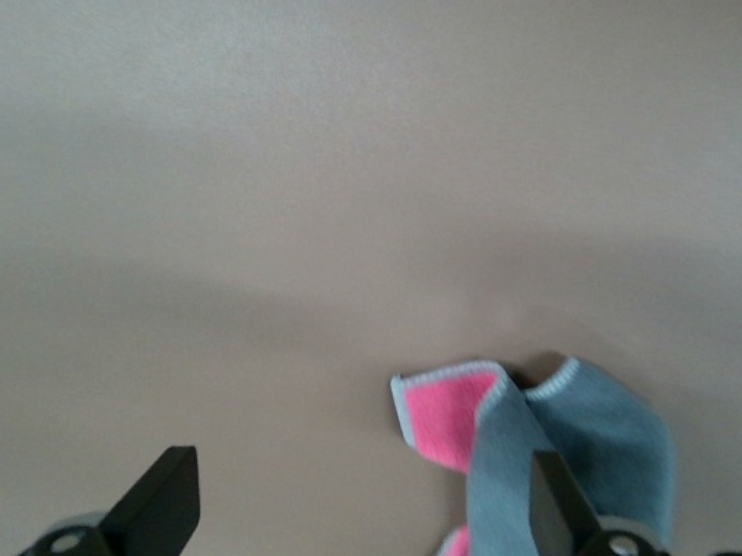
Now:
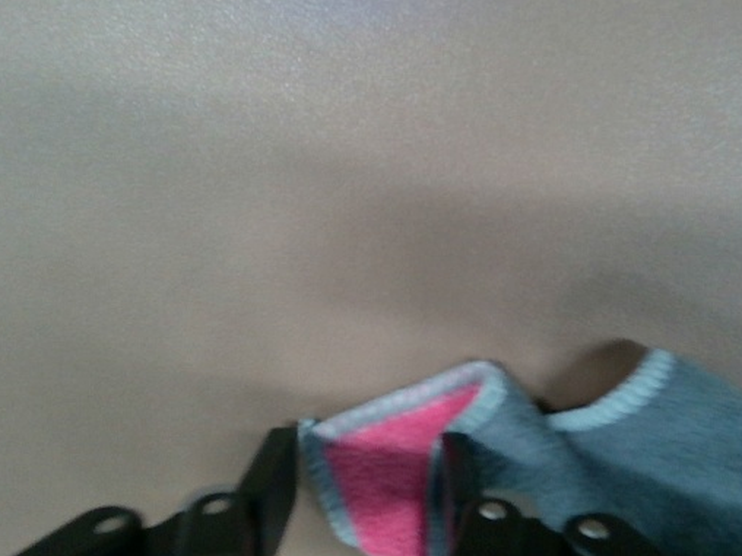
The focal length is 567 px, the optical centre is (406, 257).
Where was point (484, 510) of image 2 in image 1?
on the gripper
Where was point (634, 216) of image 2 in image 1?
[557, 277]
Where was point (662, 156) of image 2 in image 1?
[571, 249]
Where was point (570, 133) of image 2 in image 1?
[526, 236]
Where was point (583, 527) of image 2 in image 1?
on the gripper
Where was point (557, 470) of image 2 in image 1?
[513, 401]
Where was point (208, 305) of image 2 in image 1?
[339, 311]
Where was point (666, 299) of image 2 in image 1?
[573, 319]
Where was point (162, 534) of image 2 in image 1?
on the gripper
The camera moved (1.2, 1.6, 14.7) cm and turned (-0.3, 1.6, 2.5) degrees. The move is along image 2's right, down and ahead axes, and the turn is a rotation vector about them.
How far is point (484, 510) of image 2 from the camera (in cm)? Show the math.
Match in image 1: it moves with the camera, so can't triangulate
Estimated depth ≈ 11.5 cm
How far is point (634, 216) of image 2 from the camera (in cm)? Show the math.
Match in image 1: (557, 277)
Lens distortion: small
With the camera's turn undone = (557, 277) rotated by (0.3, -1.6, -2.5) degrees = (541, 268)
Parallax in x = 541 - 634 = -93 px
Pixels from centre = 541 - 406 = 135 px
Depth = (focal length · move right - pixels from centre · move ahead) / parallax = (567 · 1.2 - 135 · 14.7) / (-93) = (680.4 - 1984.5) / (-93) = -1304.1 / (-93) = 14.0 cm
